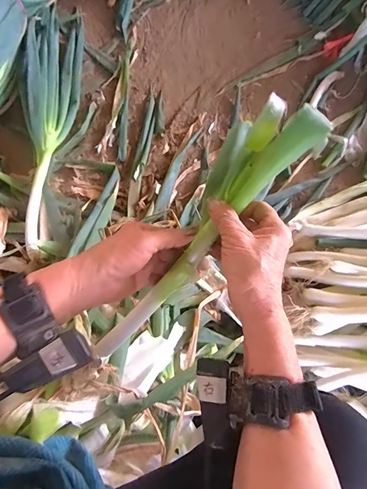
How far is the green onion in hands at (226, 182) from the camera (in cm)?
37.5
